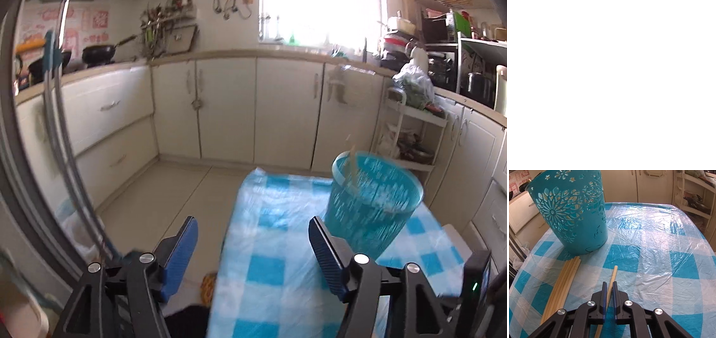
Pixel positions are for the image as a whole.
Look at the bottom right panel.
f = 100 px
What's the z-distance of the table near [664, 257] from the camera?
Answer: 5.8 in
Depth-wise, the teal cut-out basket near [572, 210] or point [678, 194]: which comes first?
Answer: the teal cut-out basket near [572, 210]
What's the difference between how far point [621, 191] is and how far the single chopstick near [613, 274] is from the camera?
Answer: 28.0 in
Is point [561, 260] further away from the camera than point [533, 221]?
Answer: no
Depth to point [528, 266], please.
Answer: 7.1 in
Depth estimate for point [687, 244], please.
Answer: 6.1 in
